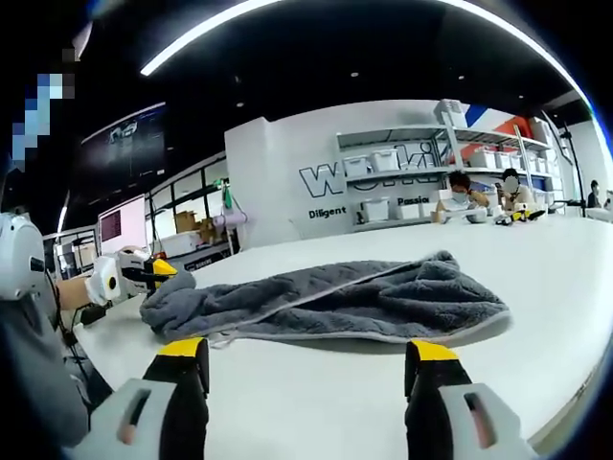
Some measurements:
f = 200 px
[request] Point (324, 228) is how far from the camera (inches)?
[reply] 113.7 inches.
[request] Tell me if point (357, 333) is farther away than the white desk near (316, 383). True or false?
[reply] True.
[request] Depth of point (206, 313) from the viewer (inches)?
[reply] 10.8 inches.
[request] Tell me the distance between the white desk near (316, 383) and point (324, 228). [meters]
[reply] 2.784 meters.
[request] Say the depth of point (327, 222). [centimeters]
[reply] 286.5 centimeters.
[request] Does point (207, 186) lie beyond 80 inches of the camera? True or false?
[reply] True.
